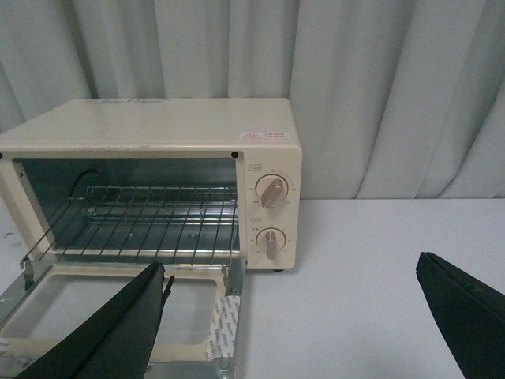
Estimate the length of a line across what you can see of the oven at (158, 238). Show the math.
Actual size ~ 34.9 cm
Opposite edges: (22, 238), (295, 238)
Size in the image = 295 - 22 = 273 px
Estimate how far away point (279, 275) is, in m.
0.45
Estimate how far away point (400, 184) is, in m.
0.59
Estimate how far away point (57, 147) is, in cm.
33.4
